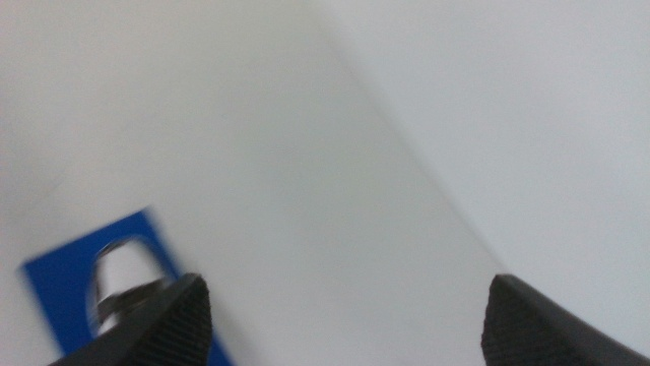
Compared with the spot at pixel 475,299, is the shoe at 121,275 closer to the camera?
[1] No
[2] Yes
2
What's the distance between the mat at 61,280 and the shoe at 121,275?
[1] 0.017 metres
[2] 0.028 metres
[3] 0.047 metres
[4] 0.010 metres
3
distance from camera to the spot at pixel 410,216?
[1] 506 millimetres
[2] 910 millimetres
1
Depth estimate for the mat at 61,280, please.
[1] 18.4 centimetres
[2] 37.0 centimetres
2
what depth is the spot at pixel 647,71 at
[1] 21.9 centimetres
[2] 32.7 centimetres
2
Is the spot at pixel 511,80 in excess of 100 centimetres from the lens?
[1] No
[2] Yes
1
